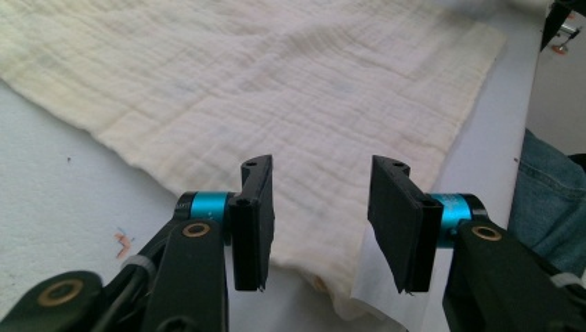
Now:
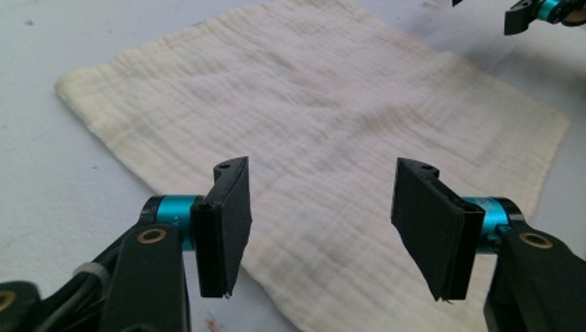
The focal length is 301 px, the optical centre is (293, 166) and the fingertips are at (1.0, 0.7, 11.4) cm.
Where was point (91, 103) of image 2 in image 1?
out of view
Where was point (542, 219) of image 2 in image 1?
[477, 125]
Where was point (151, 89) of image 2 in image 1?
[57, 24]
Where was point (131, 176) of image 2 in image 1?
[34, 107]
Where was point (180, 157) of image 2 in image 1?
[89, 84]
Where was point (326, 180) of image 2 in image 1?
[252, 99]
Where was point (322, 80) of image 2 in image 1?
[252, 11]
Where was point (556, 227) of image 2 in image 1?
[491, 135]
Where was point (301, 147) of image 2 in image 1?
[226, 70]
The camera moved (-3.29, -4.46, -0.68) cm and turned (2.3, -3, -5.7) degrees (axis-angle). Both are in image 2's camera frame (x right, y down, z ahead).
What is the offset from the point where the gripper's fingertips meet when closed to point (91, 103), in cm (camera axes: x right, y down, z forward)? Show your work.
Match in image 1: out of view, so can't triangulate
Depth ≈ 19.9 cm
Right of the camera = (x − centre x) × depth ÷ focal length = (91 − 293) × 19.9 ÷ 301 = -13.4 cm
Down from the camera = (y − centre y) × depth ÷ focal length = (103 − 166) × 19.9 ÷ 301 = -4.2 cm
Offset = (right, down, depth) − fingertips = (-13.4, -4.2, 19.9) − (1.0, 0.7, 11.4) = (-14.4, -4.9, 8.5) cm
Is that point where the fingertips would close? no
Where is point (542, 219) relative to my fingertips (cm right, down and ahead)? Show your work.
Match in image 1: (477, 125)
Lens distortion: small
Without the rotation = (477, 125) rotated by (-2.3, 3, 5.7) degrees = (501, 156)
Shift in y = 156 − 219 = -63 px
Pixels from centre = 156 − 166 = -10 px
Depth = (focal length × move down − pixels from centre × move ahead) ÷ shift = (301 × (-4.46) − (-10) × (-0.68)) ÷ (-63) = (-1342.46 − 6.8) ÷ (-63) = -1349.26 ÷ (-63) = 21.4 cm
Right of the camera ≈ 17.9 cm
Down from the camera ≈ 3.8 cm
Offset = (right, down, depth) − fingertips = (17.9, 3.8, 21.4) − (1.0, 0.7, 11.4) = (16.9, 3.1, 10.0) cm
Is that point where the fingertips would close? no
